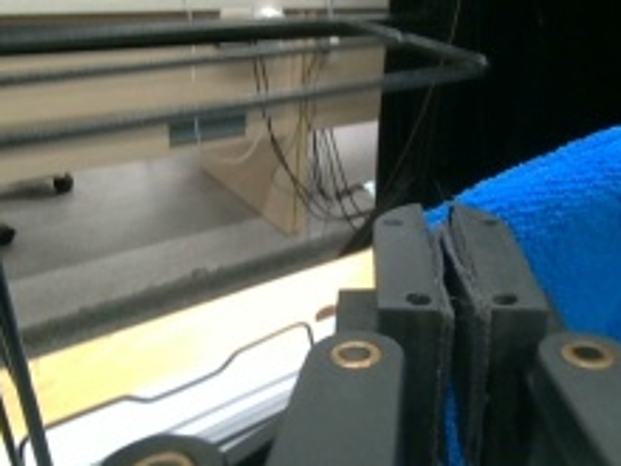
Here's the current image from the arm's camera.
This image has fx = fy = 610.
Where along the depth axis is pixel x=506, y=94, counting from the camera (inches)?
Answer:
~60.5 inches
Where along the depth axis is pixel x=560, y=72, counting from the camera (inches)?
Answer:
~55.6 inches
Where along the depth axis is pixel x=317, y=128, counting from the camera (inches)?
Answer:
~68.8 inches
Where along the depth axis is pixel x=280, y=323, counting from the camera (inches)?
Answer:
~21.8 inches
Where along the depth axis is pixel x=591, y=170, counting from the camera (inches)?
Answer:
~5.4 inches
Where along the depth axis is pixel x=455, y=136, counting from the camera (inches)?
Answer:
~61.5 inches
